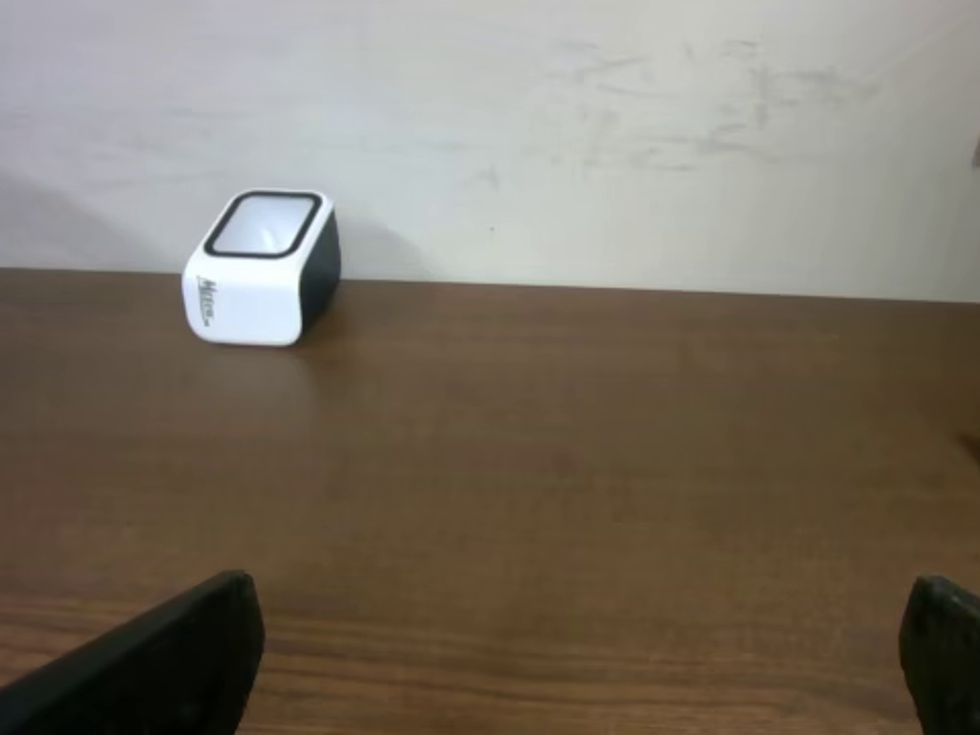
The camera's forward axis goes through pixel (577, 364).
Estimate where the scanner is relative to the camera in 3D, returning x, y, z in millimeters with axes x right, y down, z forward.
(-236, -72, 490)
